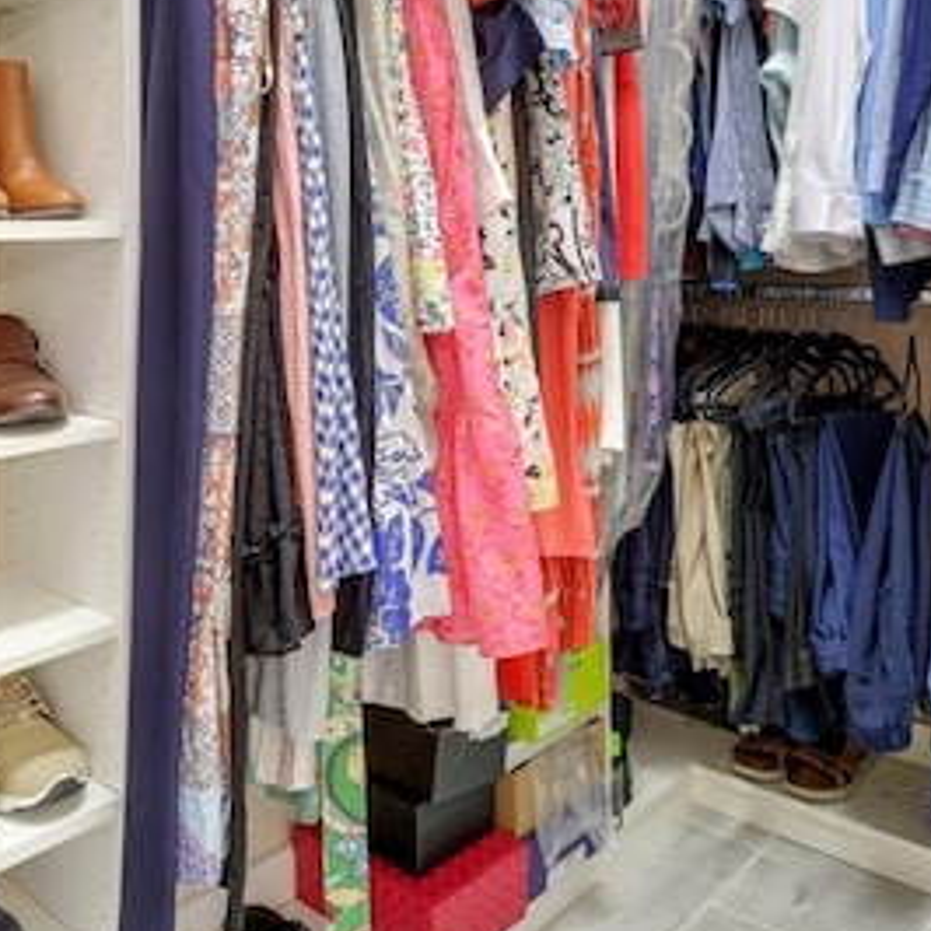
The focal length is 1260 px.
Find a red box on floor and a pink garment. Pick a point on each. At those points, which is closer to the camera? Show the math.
Red box on floor: pixel (435, 901), depth ≈ 166.1 cm
Pink garment: pixel (467, 355), depth ≈ 143.1 cm
Compare the depths: 143.1 < 166.1
Closer: pink garment
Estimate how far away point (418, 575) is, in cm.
137.8
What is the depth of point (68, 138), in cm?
130.9
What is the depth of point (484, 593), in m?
1.43
